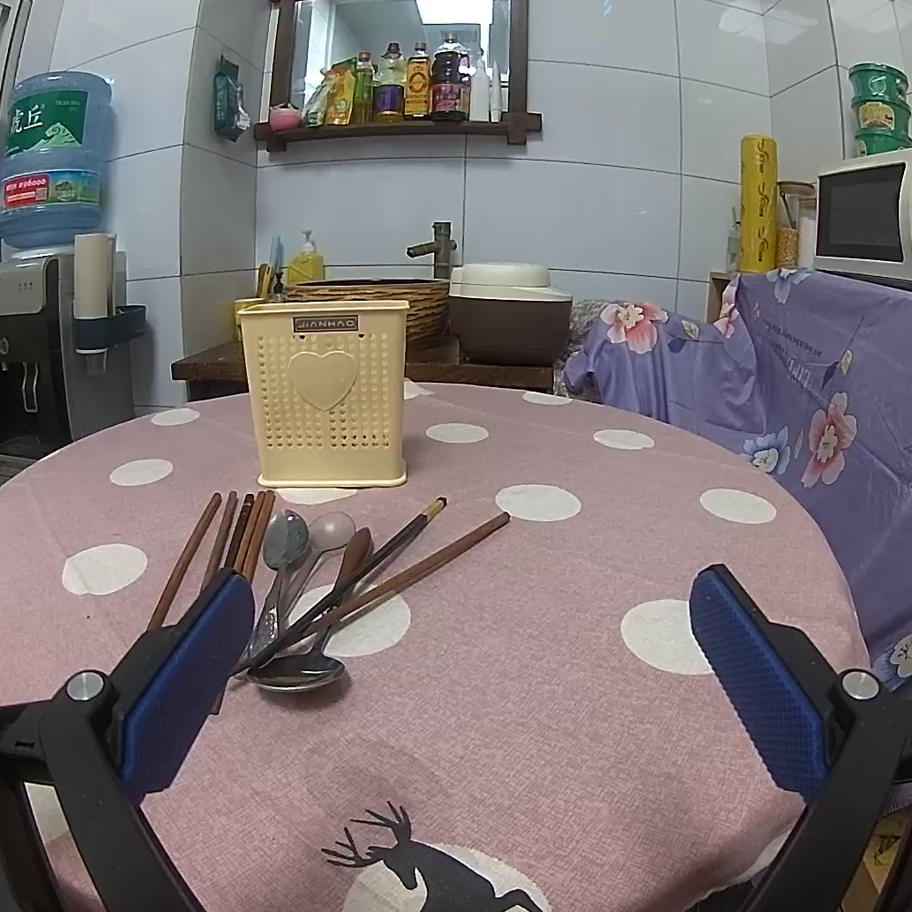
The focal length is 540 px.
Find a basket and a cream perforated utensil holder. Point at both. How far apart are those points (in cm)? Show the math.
Basket: at (428, 298), depth ~ 107.8 cm
Cream perforated utensil holder: at (325, 366), depth ~ 42.9 cm
Difference in the image plane ~ 20.0 cm
Depth difference = 107.8 - 42.9 = 64.9 cm
Straight-line distance = sqrt(difference in the image plane**2 + depth difference**2) = sqrt(20.0**2 + 64.9**2) = 67.9 cm
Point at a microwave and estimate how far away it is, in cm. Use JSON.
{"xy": [884, 206], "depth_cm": 72.5}
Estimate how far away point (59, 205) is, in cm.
80.6
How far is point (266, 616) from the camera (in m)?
0.28
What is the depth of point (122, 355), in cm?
105.0
